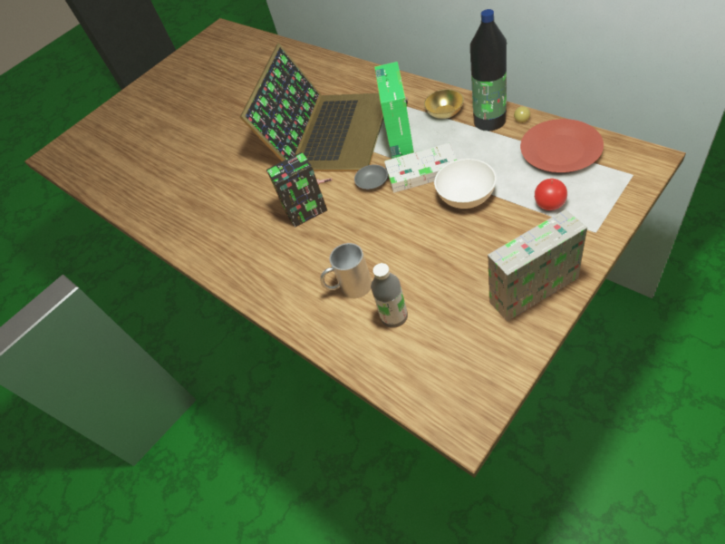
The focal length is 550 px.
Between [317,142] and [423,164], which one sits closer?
[423,164]

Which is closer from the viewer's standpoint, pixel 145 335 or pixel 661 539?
pixel 661 539

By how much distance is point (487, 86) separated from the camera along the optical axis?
1.39 m

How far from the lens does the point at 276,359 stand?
2.32 m

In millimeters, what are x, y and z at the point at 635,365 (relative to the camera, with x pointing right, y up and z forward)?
(987, -339, 1997)

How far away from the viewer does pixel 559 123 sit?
1.44 m

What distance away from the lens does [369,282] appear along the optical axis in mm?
1248

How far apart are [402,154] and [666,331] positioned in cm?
128.8

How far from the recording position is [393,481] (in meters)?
1.92

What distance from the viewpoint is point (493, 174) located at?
1.33 metres

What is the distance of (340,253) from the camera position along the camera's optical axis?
1.23m

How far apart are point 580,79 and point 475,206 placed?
0.66 metres

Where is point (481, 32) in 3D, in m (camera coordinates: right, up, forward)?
(0.281, 0.565, 1.305)

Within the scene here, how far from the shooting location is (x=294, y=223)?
1420 millimetres

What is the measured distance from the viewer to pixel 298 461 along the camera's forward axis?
2036 millimetres

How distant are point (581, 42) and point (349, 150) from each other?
28.66 inches

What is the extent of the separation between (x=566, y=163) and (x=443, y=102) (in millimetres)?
420

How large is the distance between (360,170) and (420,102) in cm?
33.1

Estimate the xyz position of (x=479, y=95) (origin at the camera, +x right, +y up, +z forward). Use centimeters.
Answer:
(30.2, 45.3, 142.1)

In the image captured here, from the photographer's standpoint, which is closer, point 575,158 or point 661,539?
point 575,158

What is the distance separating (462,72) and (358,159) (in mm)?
673

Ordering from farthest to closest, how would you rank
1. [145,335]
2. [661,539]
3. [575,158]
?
1. [145,335]
2. [661,539]
3. [575,158]

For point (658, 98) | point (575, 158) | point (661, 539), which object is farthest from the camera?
point (661, 539)
